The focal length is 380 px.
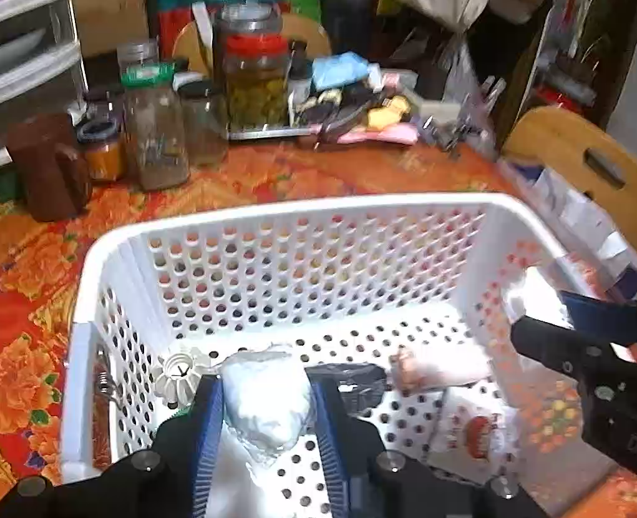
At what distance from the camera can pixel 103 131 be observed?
1.306 feet

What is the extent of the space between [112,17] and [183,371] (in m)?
0.808

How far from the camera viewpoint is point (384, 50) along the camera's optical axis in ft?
3.199

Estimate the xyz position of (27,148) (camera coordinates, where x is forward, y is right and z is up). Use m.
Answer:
(0.315, -0.307, 0.129)

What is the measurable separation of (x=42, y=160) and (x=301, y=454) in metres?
0.391

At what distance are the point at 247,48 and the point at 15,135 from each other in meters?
0.316

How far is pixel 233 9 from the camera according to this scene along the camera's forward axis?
468 millimetres

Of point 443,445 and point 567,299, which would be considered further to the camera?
point 443,445

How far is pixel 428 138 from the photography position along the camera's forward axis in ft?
1.911

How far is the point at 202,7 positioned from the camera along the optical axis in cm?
77.2

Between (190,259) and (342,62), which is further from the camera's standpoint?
(342,62)

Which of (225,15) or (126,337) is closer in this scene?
(126,337)

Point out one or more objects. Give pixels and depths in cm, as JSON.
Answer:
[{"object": "white perforated basket", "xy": [290, 218], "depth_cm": 24.0}, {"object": "brown jug", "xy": [48, 168], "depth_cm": 34.1}, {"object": "white soft packet", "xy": [268, 402], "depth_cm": 10.5}]

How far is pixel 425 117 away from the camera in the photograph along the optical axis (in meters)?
0.596

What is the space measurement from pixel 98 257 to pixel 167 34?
0.863m

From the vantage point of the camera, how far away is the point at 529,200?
528mm

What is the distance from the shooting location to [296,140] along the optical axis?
550mm

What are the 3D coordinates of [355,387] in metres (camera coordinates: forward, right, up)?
(0.236, 0.025, -0.081)
